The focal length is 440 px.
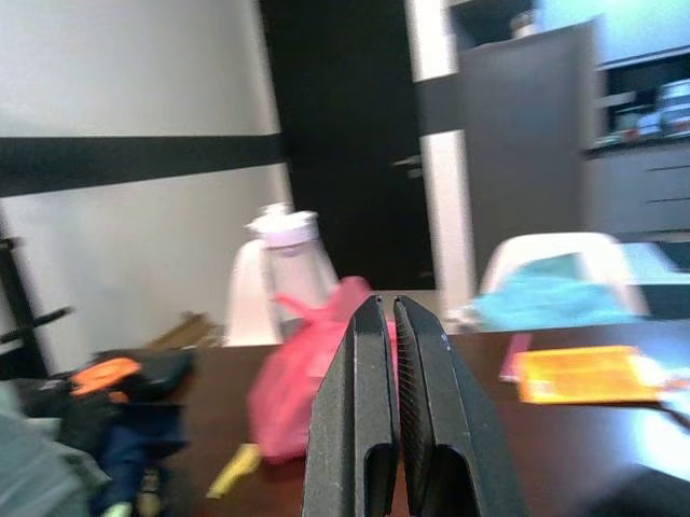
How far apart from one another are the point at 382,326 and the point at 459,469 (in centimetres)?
3.2

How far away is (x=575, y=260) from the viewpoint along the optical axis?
0.971 m

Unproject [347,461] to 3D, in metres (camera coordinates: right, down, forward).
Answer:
(0.000, 0.031, 0.065)

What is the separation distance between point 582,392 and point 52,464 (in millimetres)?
476

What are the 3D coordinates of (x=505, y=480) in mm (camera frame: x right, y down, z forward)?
(23, 33, 63)

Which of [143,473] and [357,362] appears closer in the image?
[357,362]

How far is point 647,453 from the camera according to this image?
14.49 inches

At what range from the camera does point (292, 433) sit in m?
0.383

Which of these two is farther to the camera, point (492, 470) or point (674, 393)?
point (674, 393)

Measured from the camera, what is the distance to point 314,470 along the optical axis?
0.065m

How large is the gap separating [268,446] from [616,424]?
1.068 ft

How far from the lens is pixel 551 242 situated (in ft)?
3.369

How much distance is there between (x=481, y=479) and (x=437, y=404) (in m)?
0.013

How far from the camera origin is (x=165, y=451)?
0.397m

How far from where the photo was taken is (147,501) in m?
0.349

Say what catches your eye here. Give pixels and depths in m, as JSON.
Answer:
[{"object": "orange sheet", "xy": [582, 375], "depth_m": 0.485}, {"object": "bottle", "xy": [283, 252], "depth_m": 0.525}]

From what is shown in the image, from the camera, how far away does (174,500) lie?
404 millimetres
